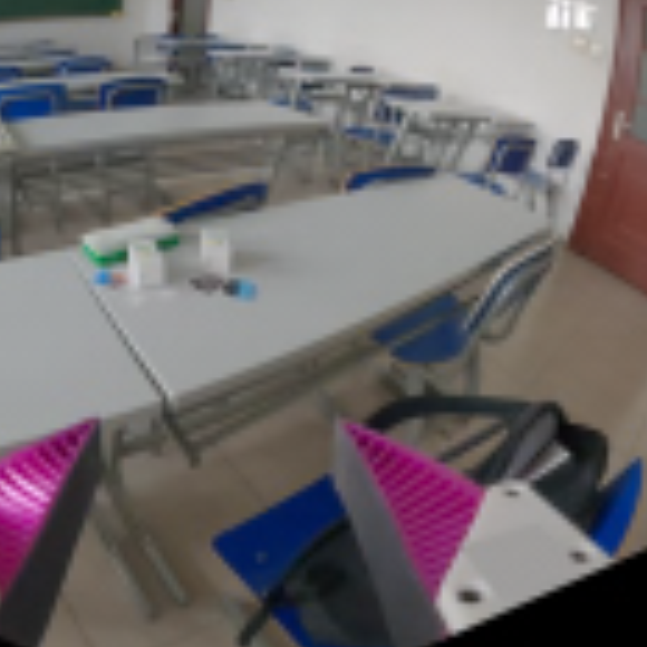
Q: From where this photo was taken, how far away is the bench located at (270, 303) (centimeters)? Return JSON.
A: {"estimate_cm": 73.7}
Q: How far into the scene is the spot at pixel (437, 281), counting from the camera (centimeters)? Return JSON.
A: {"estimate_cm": 90.0}
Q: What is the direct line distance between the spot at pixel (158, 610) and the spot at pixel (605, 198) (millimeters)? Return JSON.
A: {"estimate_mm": 3905}
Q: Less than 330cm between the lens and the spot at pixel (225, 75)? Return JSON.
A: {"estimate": false}
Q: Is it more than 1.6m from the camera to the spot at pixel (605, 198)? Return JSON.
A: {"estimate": true}
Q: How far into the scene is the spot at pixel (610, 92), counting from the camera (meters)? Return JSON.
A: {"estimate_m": 2.922}
